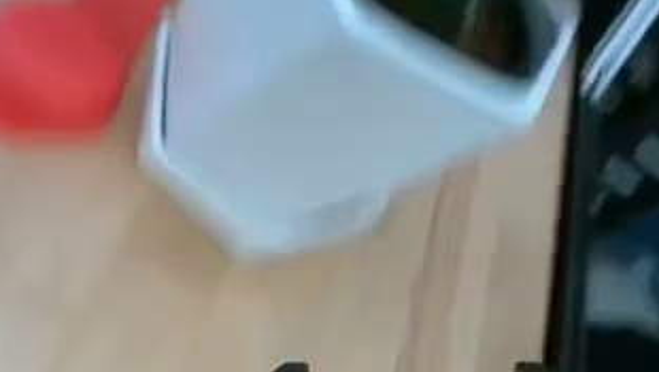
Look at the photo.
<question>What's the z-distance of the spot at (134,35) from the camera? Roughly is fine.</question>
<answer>0.34 metres.</answer>
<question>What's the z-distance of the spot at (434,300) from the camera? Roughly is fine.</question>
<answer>0.37 metres.</answer>
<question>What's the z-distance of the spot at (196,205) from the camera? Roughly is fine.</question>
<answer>0.30 metres.</answer>
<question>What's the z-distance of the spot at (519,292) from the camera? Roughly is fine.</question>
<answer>0.41 metres.</answer>
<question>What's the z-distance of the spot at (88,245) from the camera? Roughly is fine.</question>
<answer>0.28 metres.</answer>
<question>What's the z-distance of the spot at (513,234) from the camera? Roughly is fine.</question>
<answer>0.43 metres.</answer>
